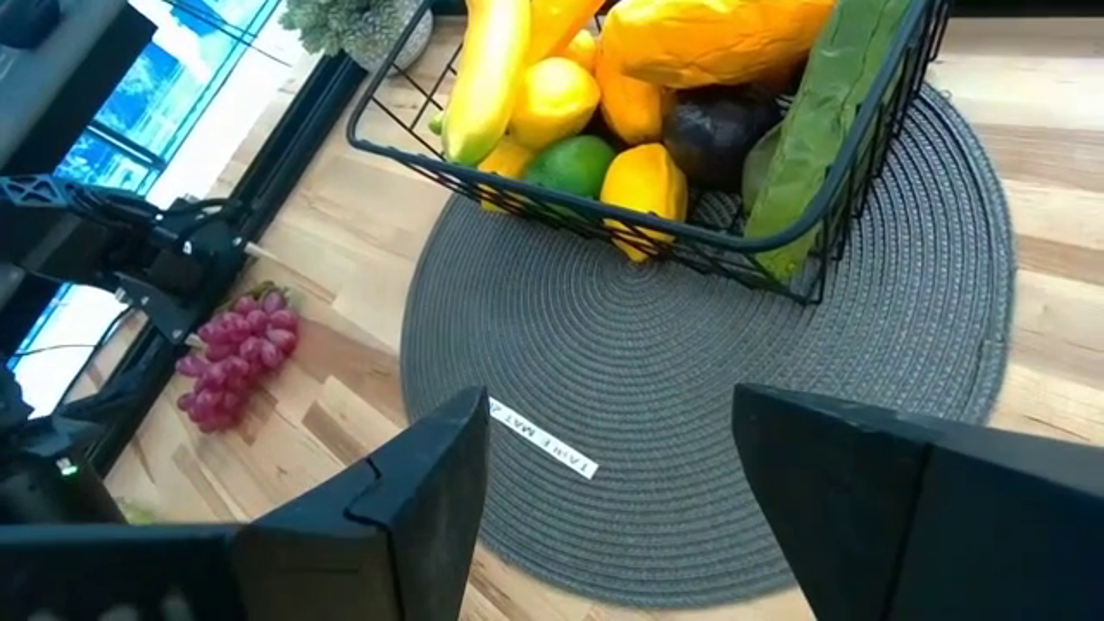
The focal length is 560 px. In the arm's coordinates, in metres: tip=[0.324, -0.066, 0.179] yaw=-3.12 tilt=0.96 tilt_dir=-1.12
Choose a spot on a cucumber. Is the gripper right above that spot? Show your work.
Cucumber: pixel (828, 119)
Where the gripper would land: (798, 521)
Error right in the picture ≈ 0.054 m
Error up in the picture ≈ 0.146 m
Picture right, in the arm's axes = (cos(yaw), sin(yaw)) = (cos(-3.12), sin(-3.12)) = (-1.000, -0.022)
Picture up, in the arm's axes = (-sin(yaw), cos(yaw)) = (0.022, -1.000)
Move = error right · picture right + error up · picture up = 0.054 · (-1.000, -0.022) + 0.146 · (0.022, -1.000) = (-0.051, -0.147) m
Target = tip + move = (0.324, -0.066) + (-0.051, -0.147) = (0.273, -0.213) m
Length of the move = √((-0.051)² + (-0.147)²) = 0.156 m
Lined up (within 0.02 m)? 0.156 ≥ 0.02, so no
